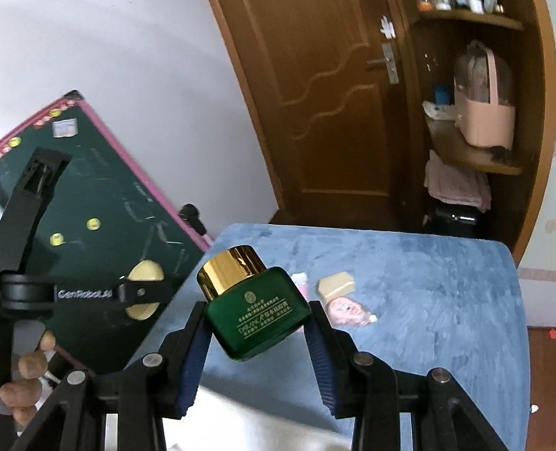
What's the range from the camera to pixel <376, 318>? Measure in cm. About 36.2 centimetres
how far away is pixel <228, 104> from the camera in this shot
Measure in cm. About 122.1 centimetres
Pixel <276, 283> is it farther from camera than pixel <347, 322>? No
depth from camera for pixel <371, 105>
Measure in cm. About 111.6 centimetres
